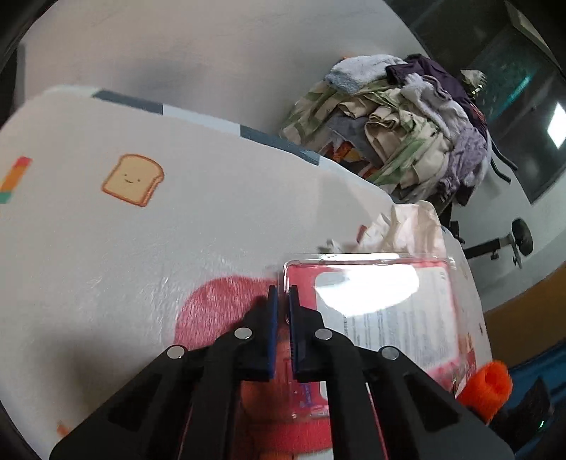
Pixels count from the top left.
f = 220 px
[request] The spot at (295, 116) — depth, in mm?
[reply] 810 millimetres.
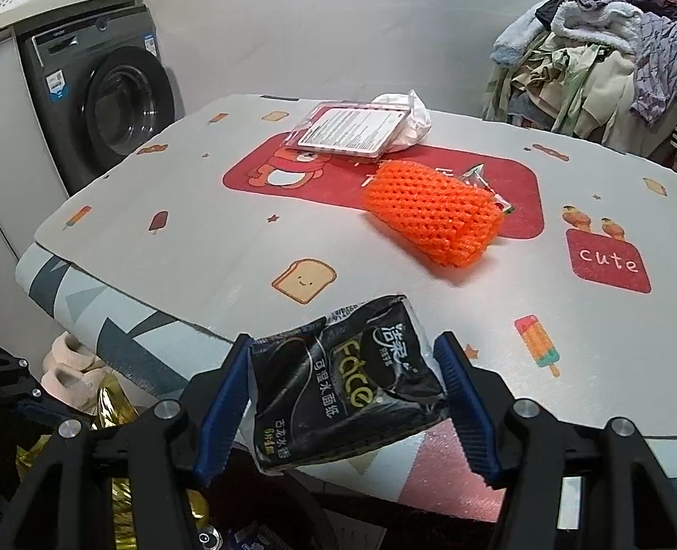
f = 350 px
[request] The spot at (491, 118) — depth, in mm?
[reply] 1013 millimetres.
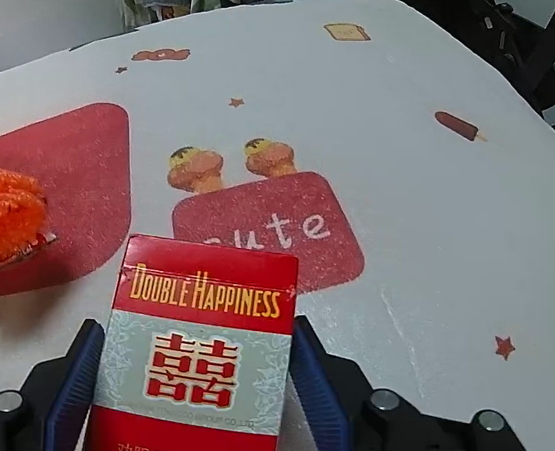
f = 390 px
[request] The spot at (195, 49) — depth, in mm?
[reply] 340 millimetres.
